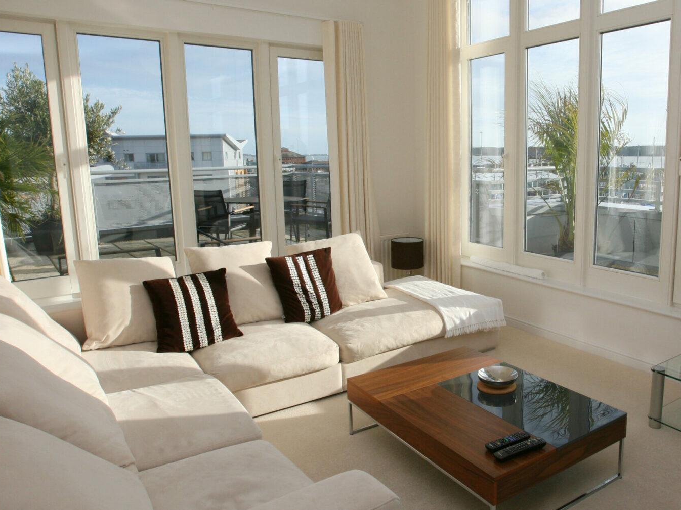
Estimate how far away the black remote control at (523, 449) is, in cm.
211.3
